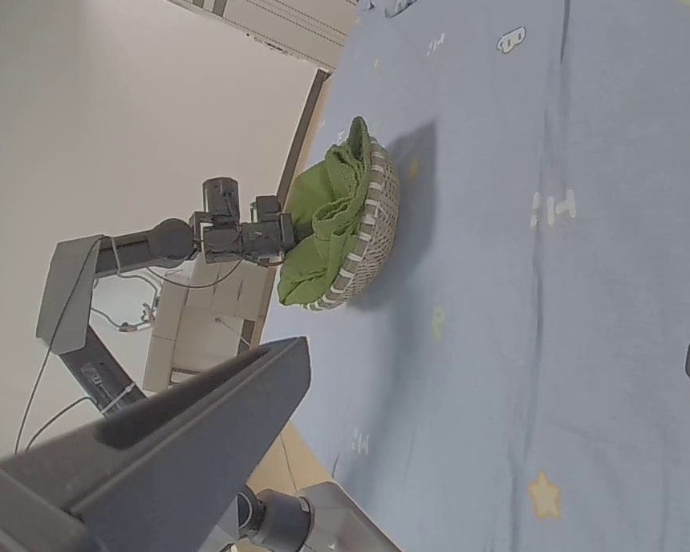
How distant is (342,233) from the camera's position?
53.5 centimetres

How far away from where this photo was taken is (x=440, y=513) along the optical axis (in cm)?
41.1

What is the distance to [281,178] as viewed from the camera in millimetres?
3612

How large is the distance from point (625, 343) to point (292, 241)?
51.9 centimetres

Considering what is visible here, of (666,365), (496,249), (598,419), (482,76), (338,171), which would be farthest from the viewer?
(338,171)

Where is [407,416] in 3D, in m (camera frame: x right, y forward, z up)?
(0.065, 0.494, -0.165)

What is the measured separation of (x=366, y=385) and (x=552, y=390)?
32.6cm

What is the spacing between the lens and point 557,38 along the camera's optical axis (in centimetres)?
34.7

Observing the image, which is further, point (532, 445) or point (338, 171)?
point (338, 171)

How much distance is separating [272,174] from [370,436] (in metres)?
3.265

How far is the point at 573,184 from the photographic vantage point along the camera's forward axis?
1.026 ft

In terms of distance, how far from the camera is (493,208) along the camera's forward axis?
0.409m

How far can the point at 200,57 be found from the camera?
3.235m

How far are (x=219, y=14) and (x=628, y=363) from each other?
8.207 feet

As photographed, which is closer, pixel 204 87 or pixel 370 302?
pixel 370 302

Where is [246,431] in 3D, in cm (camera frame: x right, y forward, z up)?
(-2.1, 8.9, -3.2)

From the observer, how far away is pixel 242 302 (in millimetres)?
3374

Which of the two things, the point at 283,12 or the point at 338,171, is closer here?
the point at 338,171

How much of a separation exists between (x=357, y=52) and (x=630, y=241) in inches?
40.81

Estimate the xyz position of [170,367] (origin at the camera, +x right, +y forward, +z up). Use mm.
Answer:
(-1233, 3077, -666)

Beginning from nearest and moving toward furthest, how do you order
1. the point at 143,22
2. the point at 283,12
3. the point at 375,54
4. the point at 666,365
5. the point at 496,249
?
the point at 666,365 → the point at 496,249 → the point at 375,54 → the point at 283,12 → the point at 143,22

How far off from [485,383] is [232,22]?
2.409 m

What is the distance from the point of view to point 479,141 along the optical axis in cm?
45.2
